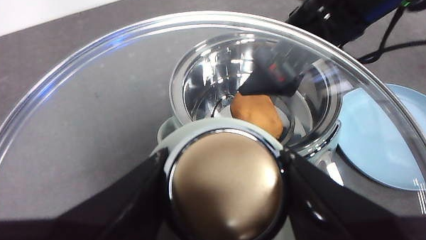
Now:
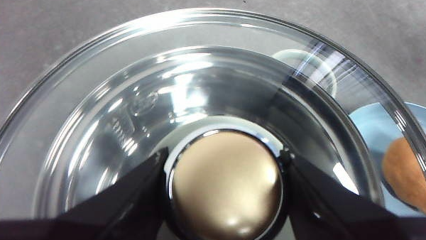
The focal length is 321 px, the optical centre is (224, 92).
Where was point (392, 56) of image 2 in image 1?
[400, 61]
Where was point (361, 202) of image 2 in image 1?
on the gripper
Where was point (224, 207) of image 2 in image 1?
moved
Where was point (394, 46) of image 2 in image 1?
[403, 55]
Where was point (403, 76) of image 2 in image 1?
[406, 74]
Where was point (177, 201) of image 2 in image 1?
moved
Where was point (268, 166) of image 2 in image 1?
moved
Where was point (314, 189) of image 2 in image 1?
on the gripper
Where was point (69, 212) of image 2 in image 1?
on the gripper
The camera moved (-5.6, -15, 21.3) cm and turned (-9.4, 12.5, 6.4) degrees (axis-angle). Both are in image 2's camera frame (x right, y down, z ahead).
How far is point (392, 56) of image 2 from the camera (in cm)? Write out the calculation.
In image 1: (400, 61)
Lens distortion: small
Corrected for the turn = (400, 61) rotated by (9.4, -12.5, -6.4) degrees = (315, -3)
Shift in x = 315 − 392 = -77 px
Pixels from centre = 315 − 224 = 91 px
Depth = (focal length × move right − pixels from centre × move ahead) ÷ shift = (321 × (-5.6) − 91 × 21.3) ÷ (-77) = (-1797.6 − 1938.3) ÷ (-77) = -3735.9 ÷ (-77) = 48.5 cm
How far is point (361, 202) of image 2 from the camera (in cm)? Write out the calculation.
In image 1: it moves with the camera, so can't triangulate
Estimated depth ≈ 8.7 cm
